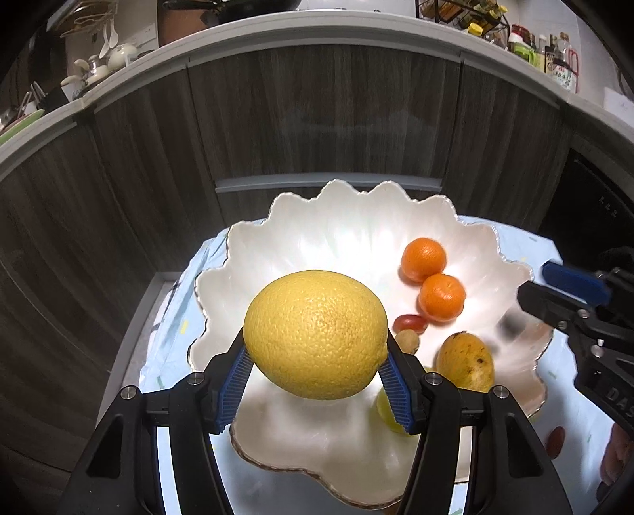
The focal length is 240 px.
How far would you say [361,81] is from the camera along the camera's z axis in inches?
14.62

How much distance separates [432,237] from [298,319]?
8.59 inches

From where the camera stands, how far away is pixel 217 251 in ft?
0.92

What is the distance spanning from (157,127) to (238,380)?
24.89 inches

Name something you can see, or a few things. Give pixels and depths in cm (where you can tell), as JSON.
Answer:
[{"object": "large yellow citrus", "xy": [315, 333], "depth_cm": 7.3}, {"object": "small reddish fruit", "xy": [556, 442]}, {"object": "mango", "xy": [466, 367], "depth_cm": 12.7}, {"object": "white scalloped bowl", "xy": [349, 238], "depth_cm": 25.9}]

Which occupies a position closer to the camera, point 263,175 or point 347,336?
point 347,336

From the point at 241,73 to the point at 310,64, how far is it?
0.14 m

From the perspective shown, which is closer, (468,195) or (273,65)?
(273,65)

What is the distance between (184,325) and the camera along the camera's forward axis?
8.19 inches

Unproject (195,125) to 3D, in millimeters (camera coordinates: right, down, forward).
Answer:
(-274, -334, 440)

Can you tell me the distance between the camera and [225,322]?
167 millimetres

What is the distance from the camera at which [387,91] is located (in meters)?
0.38

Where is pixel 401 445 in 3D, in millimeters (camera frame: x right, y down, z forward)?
(59, 118, 125)

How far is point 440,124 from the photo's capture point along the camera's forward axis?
0.42m

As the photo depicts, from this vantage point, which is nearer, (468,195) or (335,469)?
(335,469)

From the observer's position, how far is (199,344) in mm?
135

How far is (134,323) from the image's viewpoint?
27.15 inches

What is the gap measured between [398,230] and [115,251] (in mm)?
806
